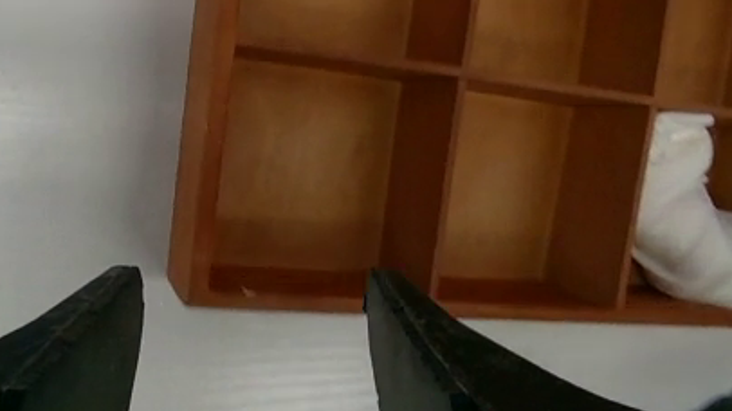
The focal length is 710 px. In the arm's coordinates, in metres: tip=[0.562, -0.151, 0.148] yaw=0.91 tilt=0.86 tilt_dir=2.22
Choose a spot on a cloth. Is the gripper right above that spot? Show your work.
Cloth: at (698, 253)
Going straight down, the gripper lands at: (196, 238)
Gap right in the picture ≈ 0.209 m
Gap up in the picture ≈ -0.016 m
Picture right, in the arm's axes = (cos(yaw), sin(yaw)) = (cos(0.91), sin(0.91)) = (0.614, 0.790)
Picture up, in the arm's axes = (-sin(yaw), cos(yaw)) = (-0.790, 0.614)
Move = gap right · picture right + gap up · picture up = 0.209 · (0.614, 0.790) + (-0.016) · (-0.790, 0.614) = (0.141, 0.155) m
New position = tip + move = (0.562, -0.151) + (0.141, 0.155) = (0.703, 0.004) m
Length of the move = √(0.141² + 0.155²) = 0.210 m
Lined up (within 0.02 m)? 0.210 ≥ 0.02, so no
